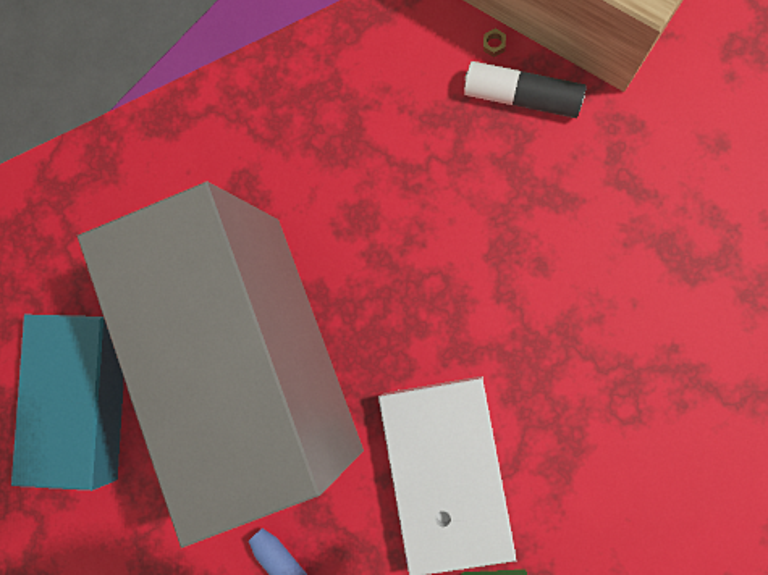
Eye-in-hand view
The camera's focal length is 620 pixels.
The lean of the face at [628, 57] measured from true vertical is 0 degrees.
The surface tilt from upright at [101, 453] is 2 degrees.
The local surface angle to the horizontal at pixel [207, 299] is 0 degrees.
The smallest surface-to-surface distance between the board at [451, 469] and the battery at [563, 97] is 11.7 cm.
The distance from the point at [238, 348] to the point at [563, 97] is 16.4 cm.
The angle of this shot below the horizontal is 80 degrees.
